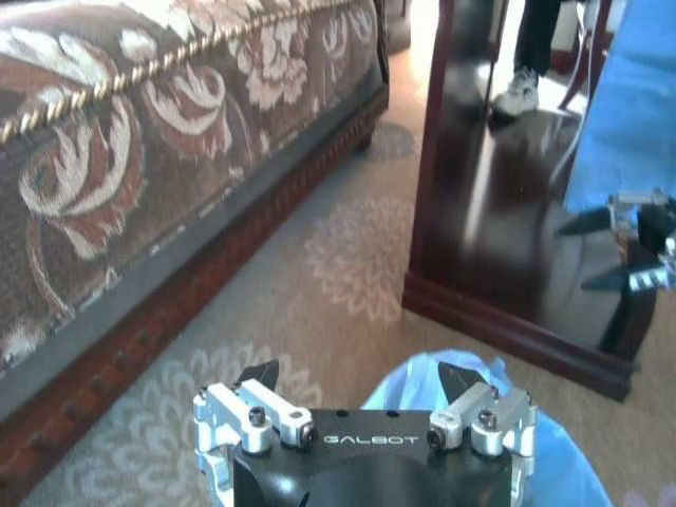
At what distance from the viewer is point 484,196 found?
100.5cm

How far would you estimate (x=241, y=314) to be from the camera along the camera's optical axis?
2.585ft

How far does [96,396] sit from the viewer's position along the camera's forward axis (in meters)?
0.503

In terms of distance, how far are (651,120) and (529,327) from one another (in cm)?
32.5

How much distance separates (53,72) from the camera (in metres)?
0.356

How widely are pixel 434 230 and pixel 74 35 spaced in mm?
674

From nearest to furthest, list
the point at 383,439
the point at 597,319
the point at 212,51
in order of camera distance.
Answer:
the point at 383,439, the point at 212,51, the point at 597,319

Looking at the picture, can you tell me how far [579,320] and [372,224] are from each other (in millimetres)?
555

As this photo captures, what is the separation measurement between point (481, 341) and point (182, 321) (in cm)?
60.3

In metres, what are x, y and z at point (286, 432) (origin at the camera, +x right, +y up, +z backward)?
(-0.020, -0.047, -0.122)

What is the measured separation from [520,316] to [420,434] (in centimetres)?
65.6

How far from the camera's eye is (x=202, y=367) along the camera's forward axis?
68.8cm

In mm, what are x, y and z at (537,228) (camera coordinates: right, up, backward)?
(512, 57, -905)

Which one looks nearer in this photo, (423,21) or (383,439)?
(383,439)

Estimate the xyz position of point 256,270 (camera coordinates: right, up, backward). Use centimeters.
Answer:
(-22.4, -2.6, -88.6)

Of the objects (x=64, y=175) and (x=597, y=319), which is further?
(x=597, y=319)

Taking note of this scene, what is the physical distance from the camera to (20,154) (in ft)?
1.068

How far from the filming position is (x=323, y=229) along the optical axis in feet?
3.340

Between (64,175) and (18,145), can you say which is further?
(64,175)

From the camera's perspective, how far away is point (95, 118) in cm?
37.8

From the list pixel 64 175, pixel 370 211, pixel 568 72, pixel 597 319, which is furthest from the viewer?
pixel 568 72

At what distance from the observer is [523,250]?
2.742 ft

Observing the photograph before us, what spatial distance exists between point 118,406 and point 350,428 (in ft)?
2.171
